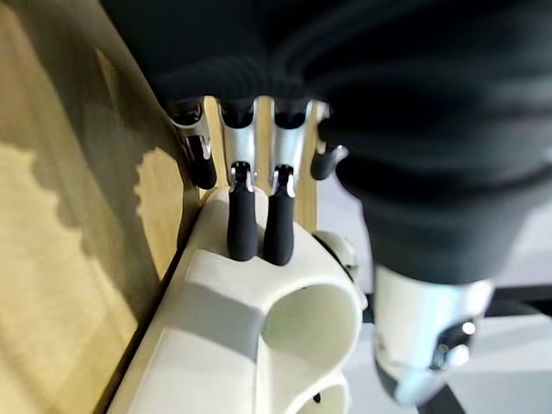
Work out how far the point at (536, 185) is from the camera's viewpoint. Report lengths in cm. Approx. 5.5 centimetres
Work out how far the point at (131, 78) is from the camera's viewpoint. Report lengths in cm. Approx. 12.6 centimetres
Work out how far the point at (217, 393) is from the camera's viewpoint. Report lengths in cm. Approx. 10.8 centimetres
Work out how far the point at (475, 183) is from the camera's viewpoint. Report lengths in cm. Approx. 5.9 centimetres
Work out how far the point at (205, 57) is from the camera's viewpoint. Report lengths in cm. Approx. 6.9 centimetres
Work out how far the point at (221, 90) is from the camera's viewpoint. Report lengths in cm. Approx. 8.4 centimetres
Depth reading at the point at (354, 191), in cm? Approx. 7.8 centimetres
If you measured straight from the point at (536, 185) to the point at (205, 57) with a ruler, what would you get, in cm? Approx. 8.2 centimetres
